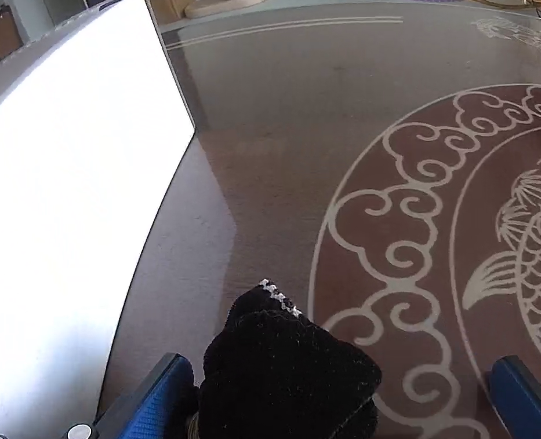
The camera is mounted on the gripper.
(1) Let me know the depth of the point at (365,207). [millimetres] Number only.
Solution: 158
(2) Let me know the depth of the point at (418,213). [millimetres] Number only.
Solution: 149
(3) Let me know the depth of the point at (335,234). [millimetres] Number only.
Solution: 152
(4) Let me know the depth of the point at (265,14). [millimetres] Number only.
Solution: 375
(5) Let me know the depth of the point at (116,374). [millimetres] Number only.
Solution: 134
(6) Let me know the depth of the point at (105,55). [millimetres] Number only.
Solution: 131
